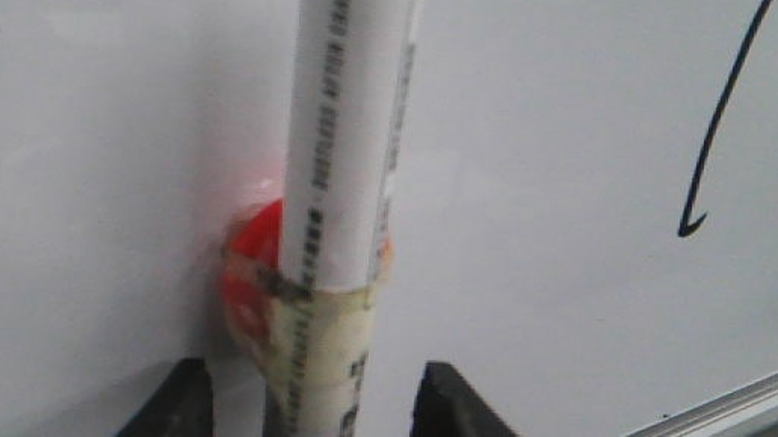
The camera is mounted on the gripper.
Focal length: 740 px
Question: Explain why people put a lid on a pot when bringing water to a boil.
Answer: A lid traps heat and steam, so the water boils sooner.

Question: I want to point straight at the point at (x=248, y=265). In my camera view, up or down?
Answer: Up

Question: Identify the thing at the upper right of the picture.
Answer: It is a thin, black, wire-like shape with a hooked lower end.

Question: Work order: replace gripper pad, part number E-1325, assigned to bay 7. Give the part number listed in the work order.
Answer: E-1325

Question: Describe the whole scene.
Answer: A pale cylindrical object with dark printing stands out in the foreground, with something round and red behind it. Dark gripper fingers reach in from the bottom edge. The background is a plain, pale surface with a thin black hooked shape on it.

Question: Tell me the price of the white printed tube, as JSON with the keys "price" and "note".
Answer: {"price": null, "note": "The price can't be told from the photo."}

